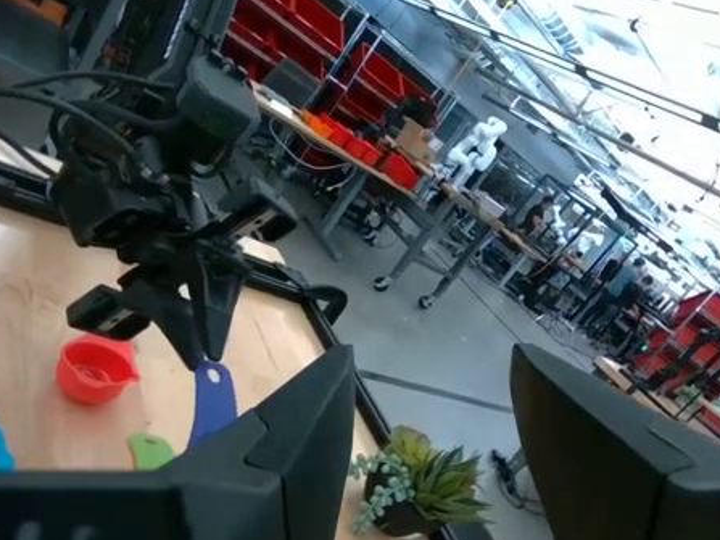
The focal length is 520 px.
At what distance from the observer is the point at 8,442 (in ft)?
1.22

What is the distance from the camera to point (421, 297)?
4.42 metres

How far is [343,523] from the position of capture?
1.647ft

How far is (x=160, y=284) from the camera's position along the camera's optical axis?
375 millimetres

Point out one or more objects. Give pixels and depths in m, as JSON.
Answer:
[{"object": "red cup", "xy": [97, 369], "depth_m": 0.454}]

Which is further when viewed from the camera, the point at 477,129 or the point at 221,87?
the point at 477,129

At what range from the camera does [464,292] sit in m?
5.47

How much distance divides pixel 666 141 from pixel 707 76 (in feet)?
2.04

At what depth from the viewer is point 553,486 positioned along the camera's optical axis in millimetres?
84

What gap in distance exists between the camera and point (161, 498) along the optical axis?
35 mm

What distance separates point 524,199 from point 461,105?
3.805 ft

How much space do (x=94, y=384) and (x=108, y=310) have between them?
0.07m

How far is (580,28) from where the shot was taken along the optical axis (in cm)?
492.1

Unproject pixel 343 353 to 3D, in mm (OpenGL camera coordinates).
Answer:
(-3, -16, -99)

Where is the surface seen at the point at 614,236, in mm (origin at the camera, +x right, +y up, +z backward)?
(2501, 333, -4998)

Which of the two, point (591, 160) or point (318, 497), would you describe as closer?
point (318, 497)

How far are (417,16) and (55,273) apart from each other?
5.31 m

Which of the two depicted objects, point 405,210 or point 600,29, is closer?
point 405,210
